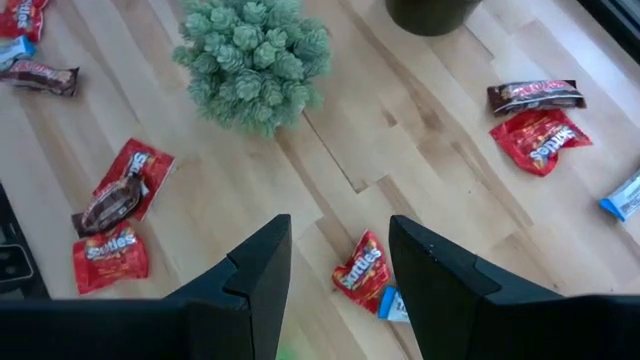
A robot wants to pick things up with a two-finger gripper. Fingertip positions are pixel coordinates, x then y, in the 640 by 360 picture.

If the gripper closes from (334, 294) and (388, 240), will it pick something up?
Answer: Yes

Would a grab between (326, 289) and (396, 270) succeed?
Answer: Yes

